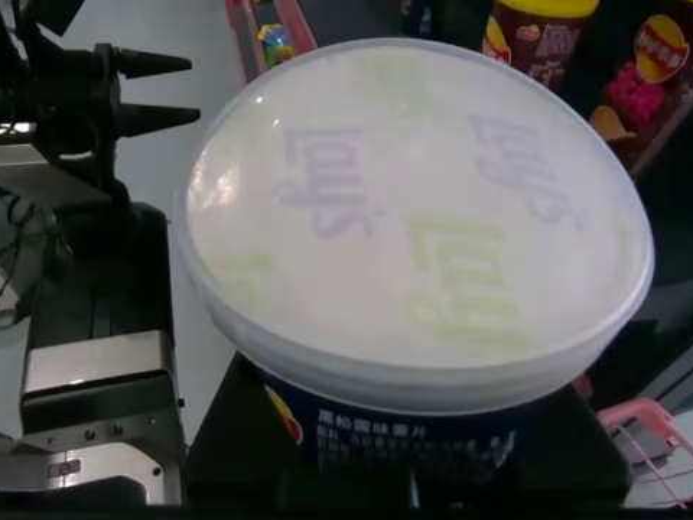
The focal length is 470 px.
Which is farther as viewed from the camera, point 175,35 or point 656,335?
point 175,35

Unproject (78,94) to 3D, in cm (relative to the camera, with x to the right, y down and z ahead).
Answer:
(-23.4, -14.5, 40.8)

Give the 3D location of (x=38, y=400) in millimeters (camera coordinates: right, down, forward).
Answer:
(-296, 135, 446)

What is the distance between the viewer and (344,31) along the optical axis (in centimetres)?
73.8

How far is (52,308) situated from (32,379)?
0.259ft

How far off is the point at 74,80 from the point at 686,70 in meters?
0.491

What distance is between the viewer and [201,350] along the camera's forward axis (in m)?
1.391

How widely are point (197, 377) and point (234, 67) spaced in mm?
1535

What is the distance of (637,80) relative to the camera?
0.389 meters

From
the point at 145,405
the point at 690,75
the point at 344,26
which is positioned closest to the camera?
the point at 690,75

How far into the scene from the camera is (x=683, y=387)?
2.114 feet

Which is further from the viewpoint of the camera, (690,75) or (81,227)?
(81,227)

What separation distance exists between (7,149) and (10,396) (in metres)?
1.074

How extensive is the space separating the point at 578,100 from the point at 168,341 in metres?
0.580

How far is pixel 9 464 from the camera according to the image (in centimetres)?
38.6

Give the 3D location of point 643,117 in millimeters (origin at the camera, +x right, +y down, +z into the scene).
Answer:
(243, -117, 389)

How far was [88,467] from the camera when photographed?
0.423 m

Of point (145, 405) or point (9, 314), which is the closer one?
point (145, 405)

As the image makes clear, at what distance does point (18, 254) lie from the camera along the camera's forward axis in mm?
1456

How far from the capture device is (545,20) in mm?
299

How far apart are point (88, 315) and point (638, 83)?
56.2 cm

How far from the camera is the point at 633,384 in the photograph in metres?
0.591

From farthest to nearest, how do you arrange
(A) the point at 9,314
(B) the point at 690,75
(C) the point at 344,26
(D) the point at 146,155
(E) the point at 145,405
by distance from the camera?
(D) the point at 146,155 → (A) the point at 9,314 → (C) the point at 344,26 → (E) the point at 145,405 → (B) the point at 690,75
